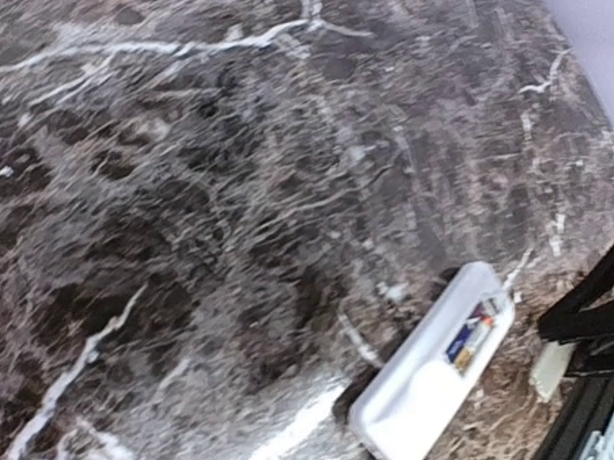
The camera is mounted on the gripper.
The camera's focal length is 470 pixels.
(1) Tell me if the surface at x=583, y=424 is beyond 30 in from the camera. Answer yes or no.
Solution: no
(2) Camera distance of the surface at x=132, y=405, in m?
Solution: Looks like 0.171 m.
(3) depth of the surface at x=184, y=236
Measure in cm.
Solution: Close to 20.0 cm.
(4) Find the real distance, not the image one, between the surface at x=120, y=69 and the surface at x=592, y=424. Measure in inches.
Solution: It's about 17.1 in.
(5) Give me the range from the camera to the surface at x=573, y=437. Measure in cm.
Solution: The depth is 30.8 cm.
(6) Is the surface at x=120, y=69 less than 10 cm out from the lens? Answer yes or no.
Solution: no
